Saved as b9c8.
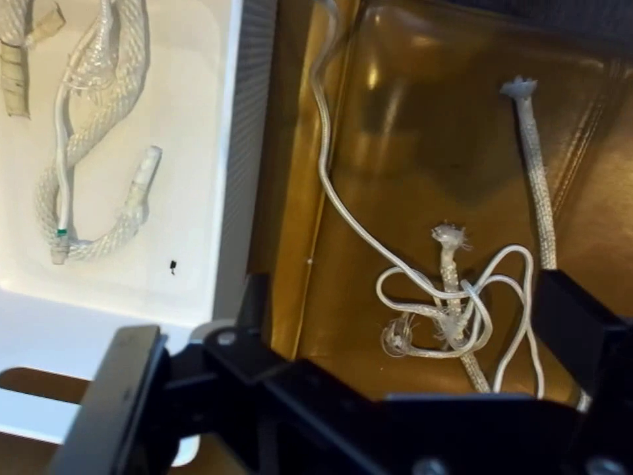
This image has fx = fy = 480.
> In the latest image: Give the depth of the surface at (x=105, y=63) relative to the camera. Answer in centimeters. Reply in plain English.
Estimated at 42.0 cm.
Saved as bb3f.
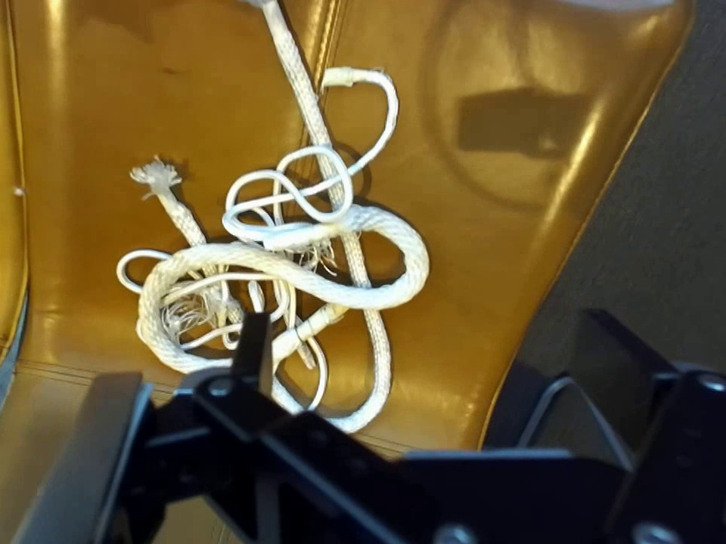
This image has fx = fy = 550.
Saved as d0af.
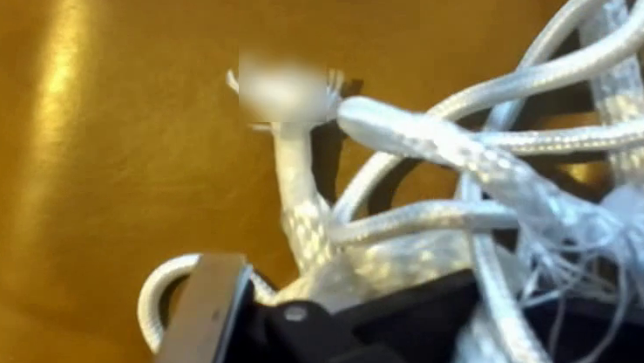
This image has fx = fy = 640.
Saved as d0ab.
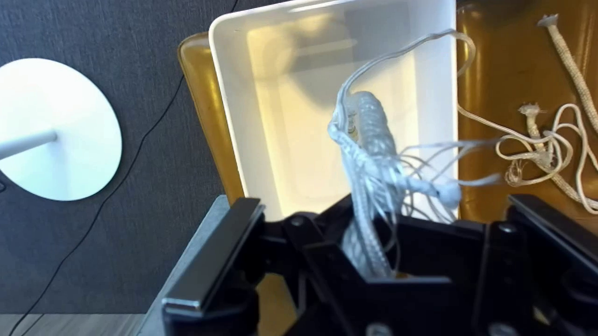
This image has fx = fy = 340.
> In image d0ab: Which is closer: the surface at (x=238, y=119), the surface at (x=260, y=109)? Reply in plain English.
the surface at (x=238, y=119)
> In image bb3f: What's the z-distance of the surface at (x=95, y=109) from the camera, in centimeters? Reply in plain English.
Looks like 40.6 cm.
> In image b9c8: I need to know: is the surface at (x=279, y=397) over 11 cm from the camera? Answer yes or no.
No.
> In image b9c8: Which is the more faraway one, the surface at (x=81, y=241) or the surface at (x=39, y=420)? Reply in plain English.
The surface at (x=81, y=241).
